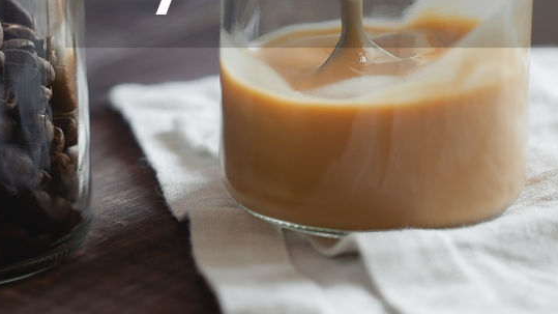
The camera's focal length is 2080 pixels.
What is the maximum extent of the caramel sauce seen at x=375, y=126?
6.8 centimetres.
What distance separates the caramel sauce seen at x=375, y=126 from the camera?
46.4 centimetres.
